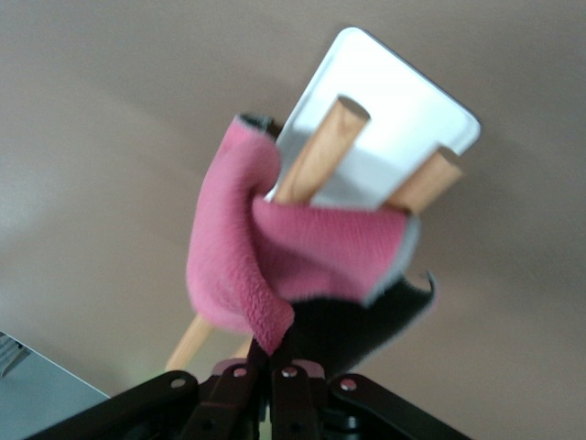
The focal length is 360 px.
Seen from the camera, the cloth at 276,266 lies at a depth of 15.7 centimeters.
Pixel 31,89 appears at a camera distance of 34.0 centimeters.
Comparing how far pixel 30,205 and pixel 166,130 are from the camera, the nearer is pixel 166,130.
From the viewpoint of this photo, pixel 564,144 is 21.4 centimeters away.
